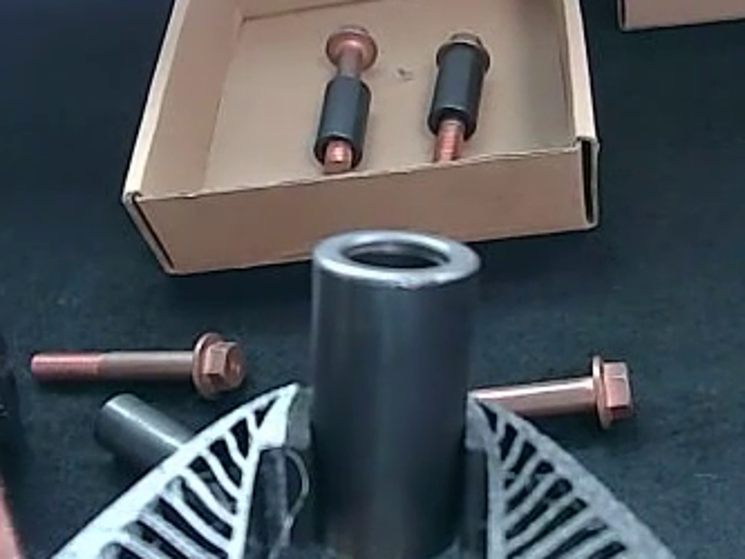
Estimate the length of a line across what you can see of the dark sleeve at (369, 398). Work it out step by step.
Physical size ≈ 1.9 cm
Opposite edges: (314, 398), (466, 398)
Size in the image = 466 − 314 = 152 px
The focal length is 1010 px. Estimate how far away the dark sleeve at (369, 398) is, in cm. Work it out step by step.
Distance = focal length × physical size ÷ size in the image = 1010 × 1.9 ÷ 152 = 12.6 cm
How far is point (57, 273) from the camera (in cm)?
37.6
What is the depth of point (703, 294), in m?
0.318
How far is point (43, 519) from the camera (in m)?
0.312
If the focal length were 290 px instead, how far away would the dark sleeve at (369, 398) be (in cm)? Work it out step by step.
Distance = focal length × physical size ÷ size in the image = 290 × 1.9 ÷ 152 = 3.6 cm
